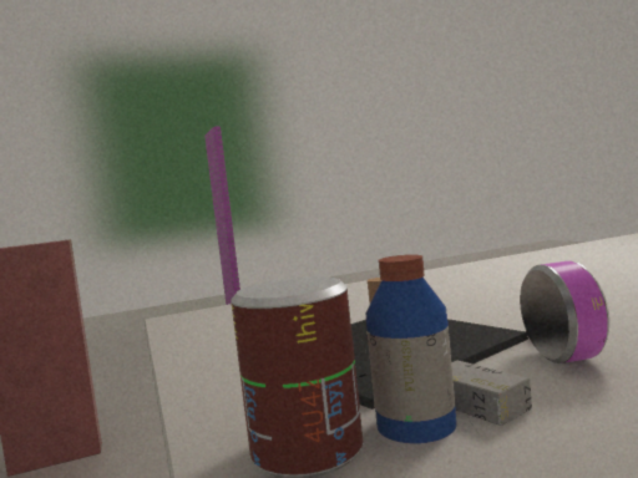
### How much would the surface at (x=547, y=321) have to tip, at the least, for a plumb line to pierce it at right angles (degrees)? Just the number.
90

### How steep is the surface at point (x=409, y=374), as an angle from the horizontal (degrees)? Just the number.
90

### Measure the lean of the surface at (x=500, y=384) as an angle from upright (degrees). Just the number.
89

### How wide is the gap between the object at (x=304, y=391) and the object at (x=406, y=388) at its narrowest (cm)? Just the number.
1.4

